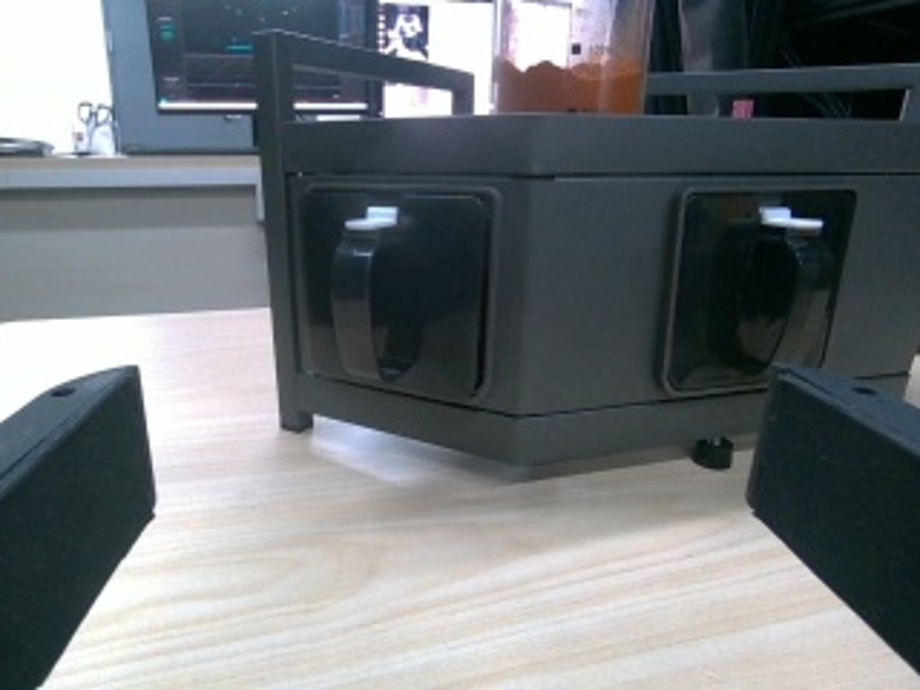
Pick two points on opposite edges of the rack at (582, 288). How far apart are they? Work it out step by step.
Real span ~ 12.8 cm
Opposite edges: (594, 456), (611, 115)
Apparent span = sqrt((611 - 594)**2 + (456 - 115)**2) = 341 px
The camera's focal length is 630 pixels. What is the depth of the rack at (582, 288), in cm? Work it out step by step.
Distance = focal length * real span / apparent span = 630 * 12.8 / 341 = 23.6 cm
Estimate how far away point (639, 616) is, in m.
0.182
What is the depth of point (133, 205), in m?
1.481
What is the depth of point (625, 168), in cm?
21.8
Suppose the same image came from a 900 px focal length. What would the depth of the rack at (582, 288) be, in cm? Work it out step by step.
Distance = focal length * real span / apparent span = 900 * 12.8 / 341 = 33.8 cm
